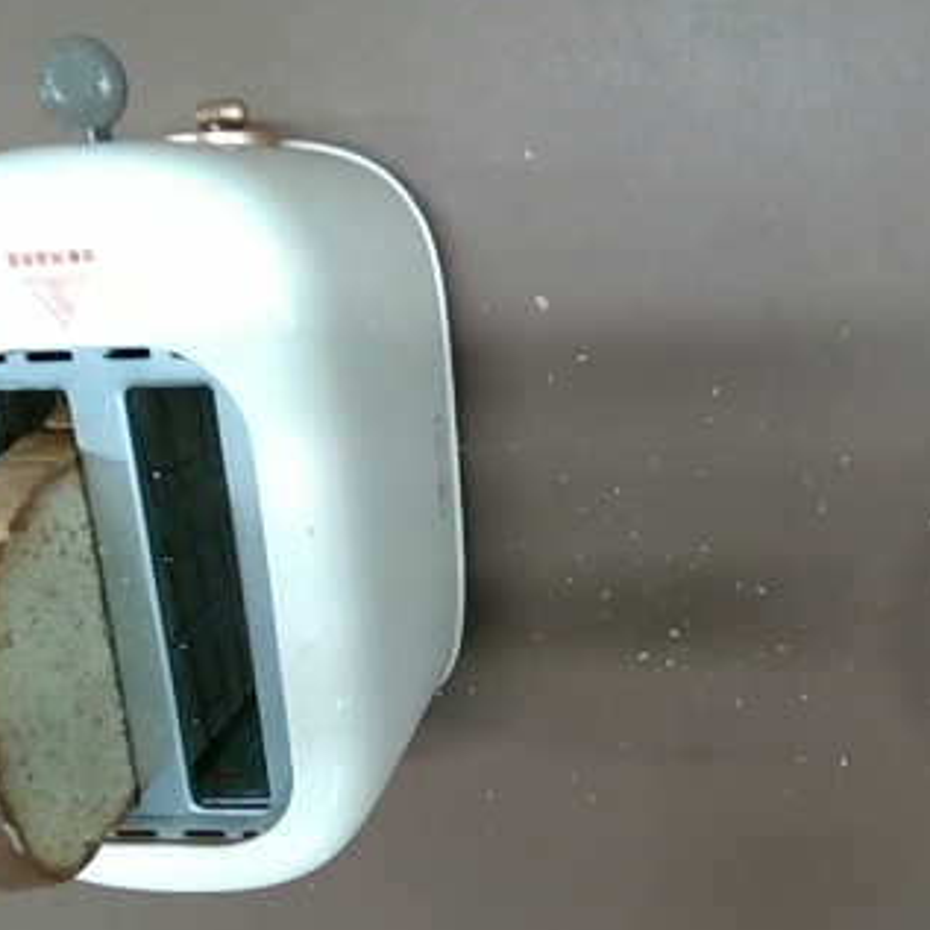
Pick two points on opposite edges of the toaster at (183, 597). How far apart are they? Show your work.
True size ≈ 21.5 cm
Edges: (142, 141), (210, 889)
Size in pixels = √((210 − 142)² + (889 − 141)²) = 751 px
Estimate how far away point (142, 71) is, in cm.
42.9
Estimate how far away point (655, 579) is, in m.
0.480
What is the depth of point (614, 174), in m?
0.429
